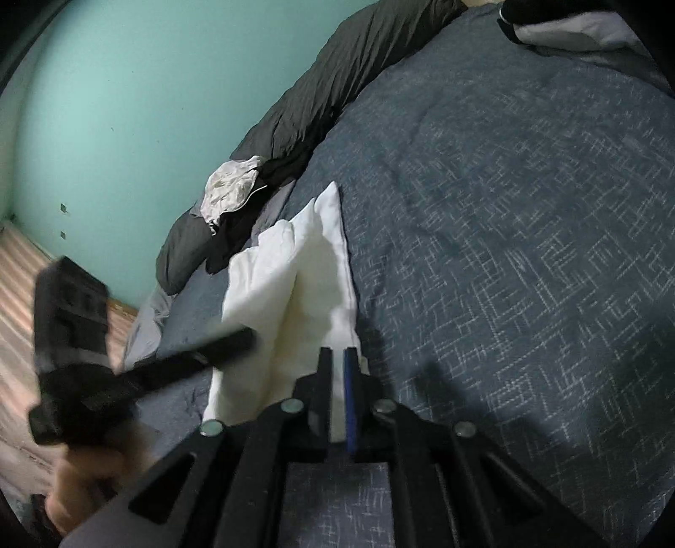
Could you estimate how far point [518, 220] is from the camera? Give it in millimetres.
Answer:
132 millimetres
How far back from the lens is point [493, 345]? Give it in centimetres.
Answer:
11.3 centimetres
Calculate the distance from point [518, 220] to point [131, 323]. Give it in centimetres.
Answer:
226.0 centimetres
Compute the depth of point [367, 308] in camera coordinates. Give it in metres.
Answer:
0.208 metres
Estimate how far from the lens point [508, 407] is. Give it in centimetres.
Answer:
9.0 centimetres
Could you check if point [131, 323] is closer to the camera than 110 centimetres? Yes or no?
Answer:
no
